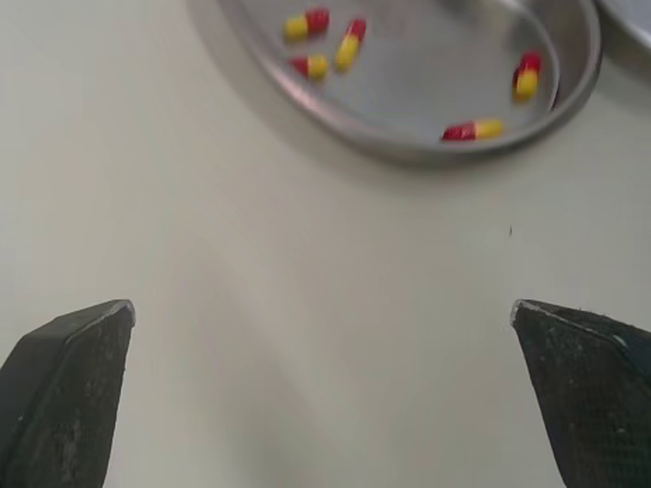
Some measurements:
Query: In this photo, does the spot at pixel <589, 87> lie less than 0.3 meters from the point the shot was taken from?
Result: Yes.
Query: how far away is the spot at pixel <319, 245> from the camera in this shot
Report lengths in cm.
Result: 20 centimeters.
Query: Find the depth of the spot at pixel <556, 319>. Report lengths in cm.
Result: 9 centimeters.
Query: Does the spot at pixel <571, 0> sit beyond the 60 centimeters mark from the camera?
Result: No.
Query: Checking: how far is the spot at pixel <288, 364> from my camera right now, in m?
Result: 0.18 meters.
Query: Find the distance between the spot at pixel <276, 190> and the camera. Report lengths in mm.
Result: 204 millimeters.
